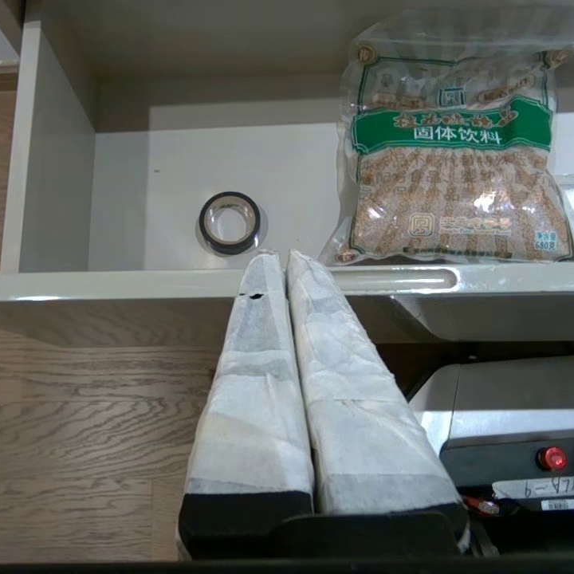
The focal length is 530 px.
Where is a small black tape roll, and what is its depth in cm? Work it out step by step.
Location: (224, 200)
Opposite edges: (229, 191), (229, 254)
Size in pixels = 254 - 191 = 63 px
Real size ≈ 6.7 cm
Distance = focal length · real size / size in pixels = 530 · 6.7 / 63 = 56.4 cm
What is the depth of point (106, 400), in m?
0.906
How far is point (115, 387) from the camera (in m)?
0.910
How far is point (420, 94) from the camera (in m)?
0.544
